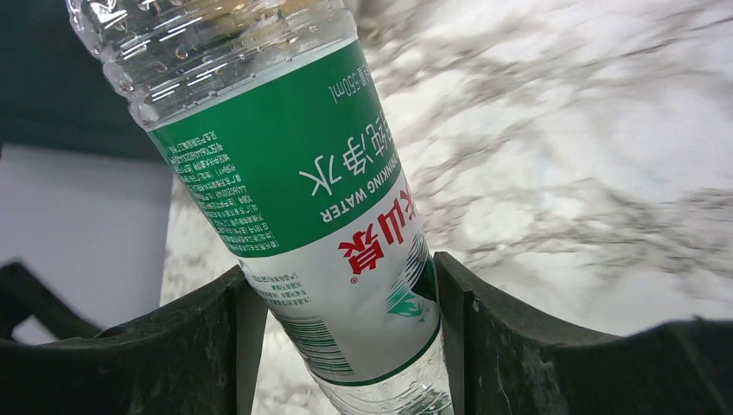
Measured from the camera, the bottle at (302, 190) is 87 mm away.
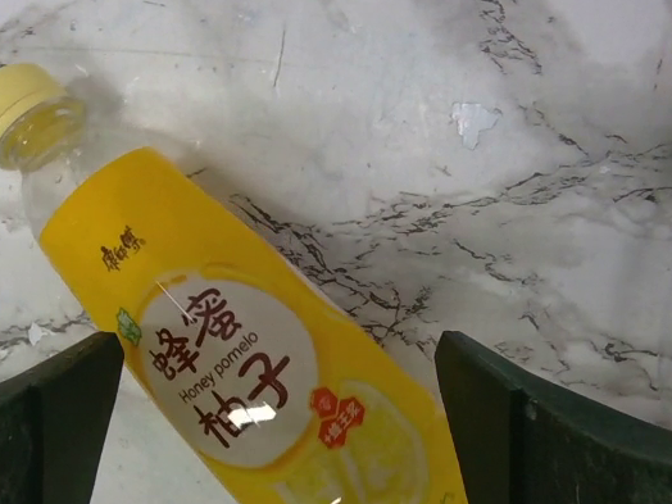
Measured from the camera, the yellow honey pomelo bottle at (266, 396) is 137 mm away.
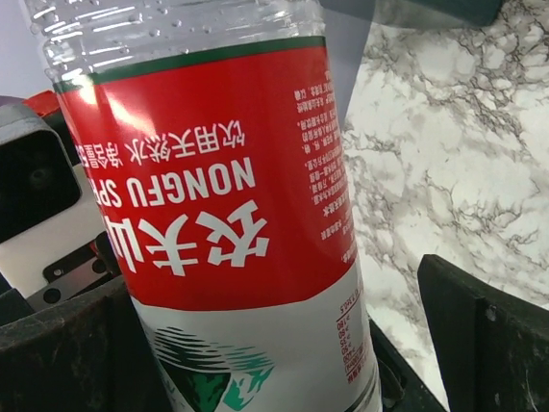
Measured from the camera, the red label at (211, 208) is 80 mm away.
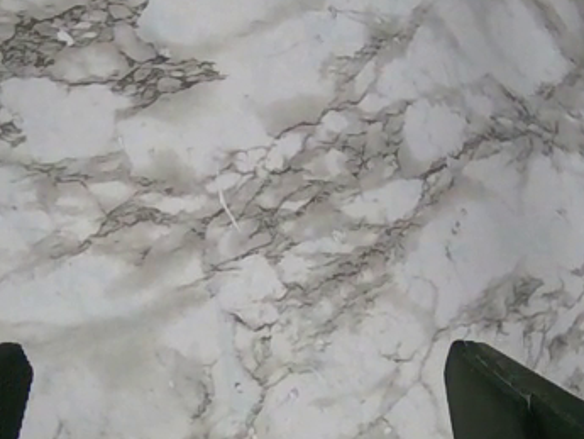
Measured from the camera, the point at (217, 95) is 412 mm away.
